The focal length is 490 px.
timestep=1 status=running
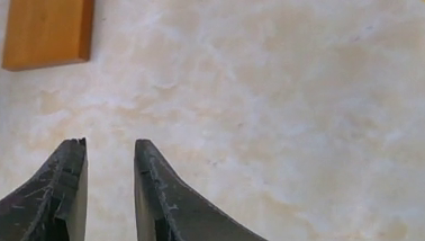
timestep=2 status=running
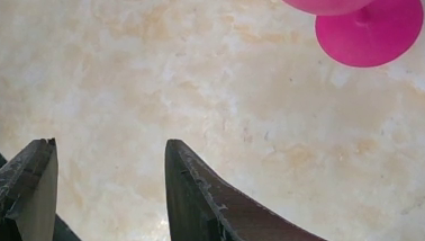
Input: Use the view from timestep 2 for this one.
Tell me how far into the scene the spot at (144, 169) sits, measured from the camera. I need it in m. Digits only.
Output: 0.447
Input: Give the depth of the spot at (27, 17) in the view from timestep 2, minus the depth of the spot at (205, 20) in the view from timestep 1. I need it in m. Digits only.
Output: 0.107
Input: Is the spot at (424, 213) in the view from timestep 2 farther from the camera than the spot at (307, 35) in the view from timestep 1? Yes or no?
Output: No.
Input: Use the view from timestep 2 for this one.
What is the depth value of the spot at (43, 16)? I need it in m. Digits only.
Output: 0.547
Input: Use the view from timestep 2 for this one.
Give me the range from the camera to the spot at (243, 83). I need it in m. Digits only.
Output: 0.423
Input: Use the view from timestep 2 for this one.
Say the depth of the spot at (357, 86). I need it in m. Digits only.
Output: 0.385
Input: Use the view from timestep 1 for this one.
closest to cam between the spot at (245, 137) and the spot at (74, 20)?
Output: spot at (245, 137)
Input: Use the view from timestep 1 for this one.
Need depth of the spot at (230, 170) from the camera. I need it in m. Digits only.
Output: 0.416
